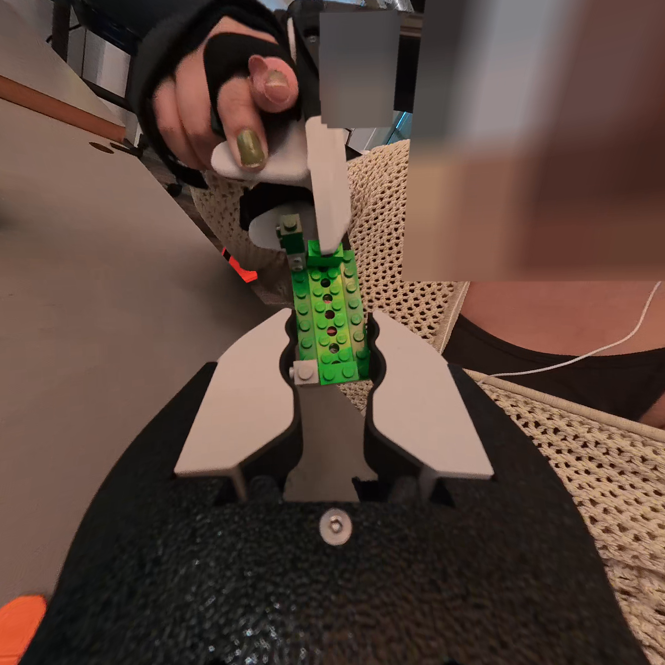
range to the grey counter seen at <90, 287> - 251mm
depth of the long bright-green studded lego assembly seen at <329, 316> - 130mm
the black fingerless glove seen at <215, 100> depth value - 134mm
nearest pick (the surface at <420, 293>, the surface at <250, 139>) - the surface at <250, 139>
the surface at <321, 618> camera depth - 40mm
